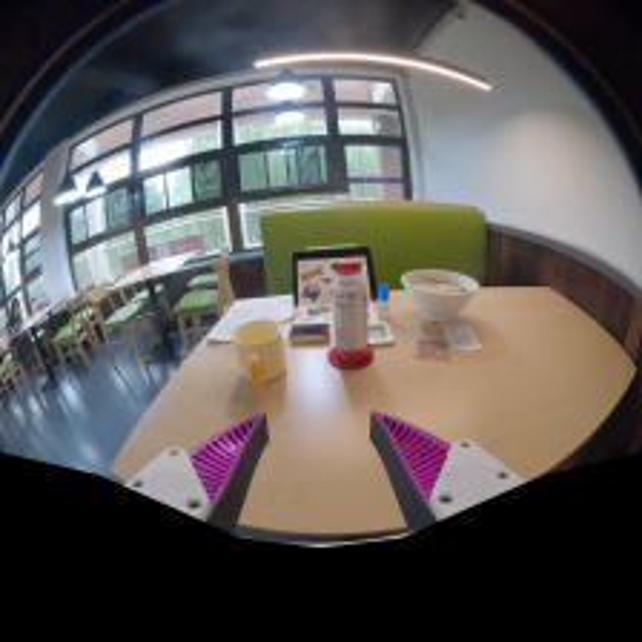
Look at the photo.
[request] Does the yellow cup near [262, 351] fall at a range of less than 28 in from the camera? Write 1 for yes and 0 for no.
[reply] 1
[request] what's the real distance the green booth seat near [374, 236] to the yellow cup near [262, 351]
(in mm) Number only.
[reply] 1008
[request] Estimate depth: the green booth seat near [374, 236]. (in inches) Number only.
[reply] 47.5
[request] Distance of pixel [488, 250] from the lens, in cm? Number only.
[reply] 117.4
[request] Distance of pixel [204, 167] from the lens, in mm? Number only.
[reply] 2343
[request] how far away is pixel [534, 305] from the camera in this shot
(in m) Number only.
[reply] 0.612
